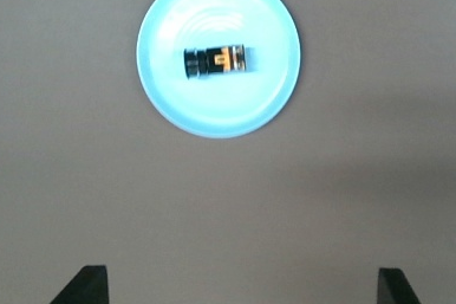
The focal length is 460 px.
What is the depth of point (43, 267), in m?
0.577
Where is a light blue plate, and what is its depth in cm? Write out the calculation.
Position in the image: (214, 8)
Edges: (137, 55), (300, 55)
Size in the image = 300 - 137 = 163 px
True size ≈ 18.4 cm
Depth = focal length · true size / size in the image = 460 · 18.4 / 163 = 51.9 cm
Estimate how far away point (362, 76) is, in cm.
53.1
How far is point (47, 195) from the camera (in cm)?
56.2
